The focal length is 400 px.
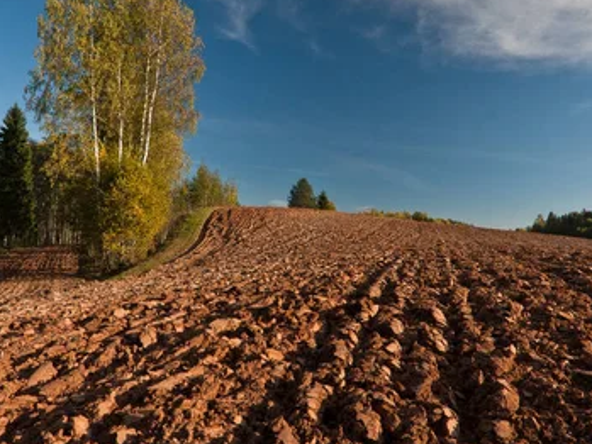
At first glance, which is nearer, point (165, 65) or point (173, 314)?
point (173, 314)

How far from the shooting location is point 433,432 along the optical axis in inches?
138

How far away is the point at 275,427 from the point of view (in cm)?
361

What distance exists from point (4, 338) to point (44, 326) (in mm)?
653

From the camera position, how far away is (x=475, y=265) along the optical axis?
435 inches

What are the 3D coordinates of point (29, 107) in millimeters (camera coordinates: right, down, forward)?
(-11309, -4881, 16450)

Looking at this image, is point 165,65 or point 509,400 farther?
point 165,65

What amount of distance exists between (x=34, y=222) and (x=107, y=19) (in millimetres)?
36432

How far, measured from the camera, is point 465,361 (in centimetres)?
482

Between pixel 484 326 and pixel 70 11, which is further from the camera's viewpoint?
pixel 70 11

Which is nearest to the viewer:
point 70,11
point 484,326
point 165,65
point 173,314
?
point 484,326

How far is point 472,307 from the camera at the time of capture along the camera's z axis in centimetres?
688

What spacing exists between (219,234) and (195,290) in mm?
13334

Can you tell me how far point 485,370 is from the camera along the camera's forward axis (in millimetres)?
4527

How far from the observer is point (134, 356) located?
543cm

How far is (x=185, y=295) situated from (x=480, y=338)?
604 cm

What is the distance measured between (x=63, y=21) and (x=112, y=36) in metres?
1.92

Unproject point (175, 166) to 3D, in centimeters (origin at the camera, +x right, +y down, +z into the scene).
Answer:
(-718, -332, 2339)

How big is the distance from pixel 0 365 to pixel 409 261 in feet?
33.2

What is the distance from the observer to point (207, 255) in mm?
17209

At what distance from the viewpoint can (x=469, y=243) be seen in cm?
1844

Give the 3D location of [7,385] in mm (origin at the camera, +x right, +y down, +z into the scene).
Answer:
(-3309, 1867, 4581)

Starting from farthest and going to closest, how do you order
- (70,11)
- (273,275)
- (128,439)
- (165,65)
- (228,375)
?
(165,65), (70,11), (273,275), (228,375), (128,439)
